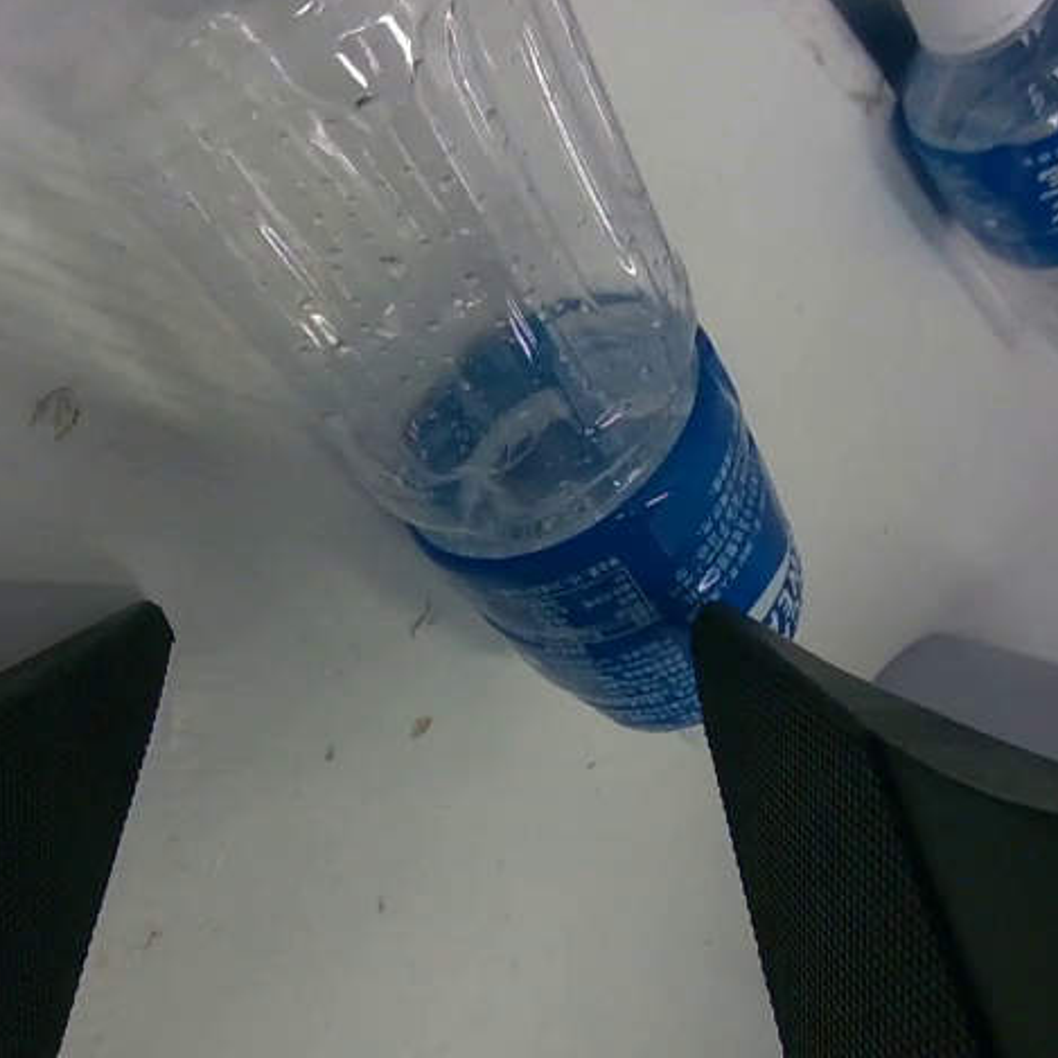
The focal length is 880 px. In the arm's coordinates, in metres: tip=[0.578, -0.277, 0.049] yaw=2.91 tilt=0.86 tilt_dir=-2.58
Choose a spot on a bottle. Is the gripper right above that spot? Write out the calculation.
Bottle: pixel (389, 168)
Spot straight below the gripper: (309, 609)
Gap right in the image ≈ 0.017 m
Gap up in the image ≈ 0.083 m
Image right, in the arm's axes = (cos(yaw), sin(yaw)) = (cos(2.91), sin(2.91)) = (-0.973, 0.230)
Image up, in the arm's axes = (-sin(yaw), cos(yaw)) = (-0.230, -0.973)
Move = gap right · image right + gap up · image up = 0.017 · (-0.973, 0.230) + 0.083 · (-0.230, -0.973) = (-0.036, -0.077) m
Target = tip + move = (0.578, -0.277) + (-0.036, -0.077) = (0.542, -0.354) m
Distance to move = √((-0.036)² + (-0.077)²) = 0.085 m
Lined up (within 0.02 m)? 0.085 ≥ 0.02, so no
